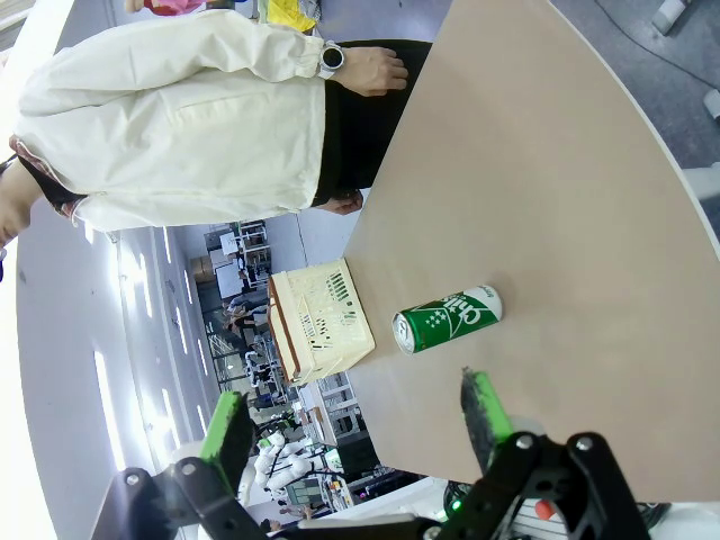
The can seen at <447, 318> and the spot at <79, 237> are 3.922 m apart.
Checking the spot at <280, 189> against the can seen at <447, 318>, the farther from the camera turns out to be the spot at <280, 189>.
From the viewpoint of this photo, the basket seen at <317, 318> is 0.981 m away.
